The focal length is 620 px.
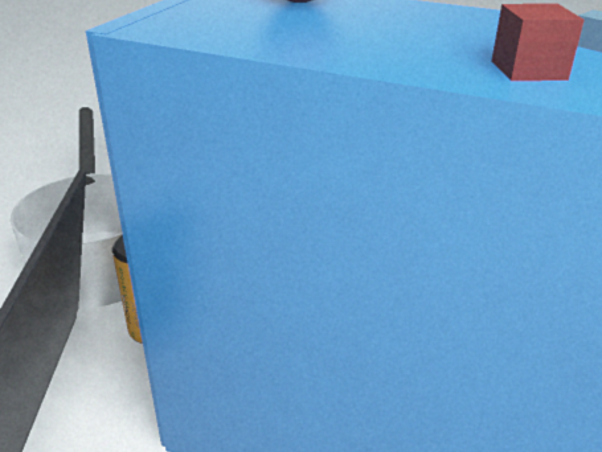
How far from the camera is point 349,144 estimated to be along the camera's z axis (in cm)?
34.4

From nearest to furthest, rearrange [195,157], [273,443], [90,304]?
1. [195,157]
2. [273,443]
3. [90,304]

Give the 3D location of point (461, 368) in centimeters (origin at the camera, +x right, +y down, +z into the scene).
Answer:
(10.2, 9.0, 39.4)

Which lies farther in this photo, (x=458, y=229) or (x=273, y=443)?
(x=273, y=443)

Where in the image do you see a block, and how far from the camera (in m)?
(536, 41), 0.308 m

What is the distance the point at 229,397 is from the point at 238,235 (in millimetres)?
165

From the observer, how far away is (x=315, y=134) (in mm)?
349

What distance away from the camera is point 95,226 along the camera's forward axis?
2.911 ft

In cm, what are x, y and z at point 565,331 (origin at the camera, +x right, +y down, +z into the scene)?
(14.9, 5.9, 34.9)

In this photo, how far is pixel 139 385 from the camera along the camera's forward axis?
0.66 meters

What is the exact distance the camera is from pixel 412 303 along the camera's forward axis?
383 mm

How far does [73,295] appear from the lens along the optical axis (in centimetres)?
70.2

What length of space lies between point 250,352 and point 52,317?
0.825 ft

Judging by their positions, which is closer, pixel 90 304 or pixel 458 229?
pixel 458 229

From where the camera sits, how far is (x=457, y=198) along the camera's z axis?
1.096 feet

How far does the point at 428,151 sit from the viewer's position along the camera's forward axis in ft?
1.07

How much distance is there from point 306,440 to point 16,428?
260 millimetres

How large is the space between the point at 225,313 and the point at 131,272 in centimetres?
8.4
